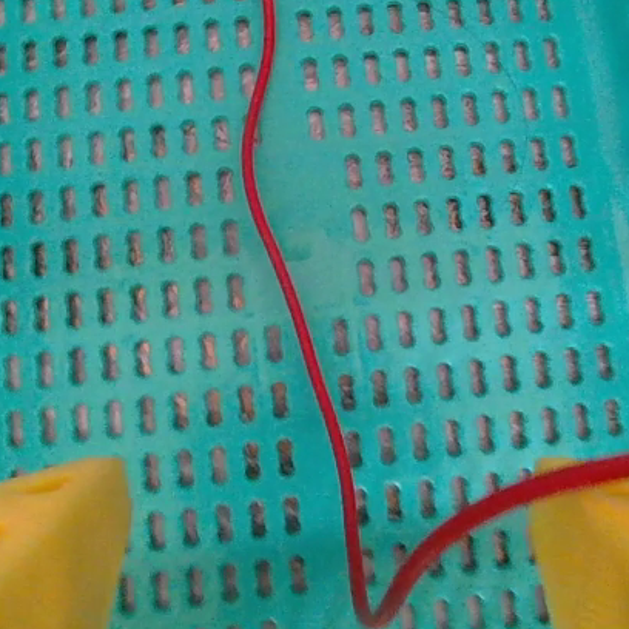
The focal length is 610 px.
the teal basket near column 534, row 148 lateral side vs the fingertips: right
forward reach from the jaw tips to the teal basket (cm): 10.3
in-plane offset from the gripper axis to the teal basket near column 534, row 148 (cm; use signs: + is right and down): 5.9, -2.7
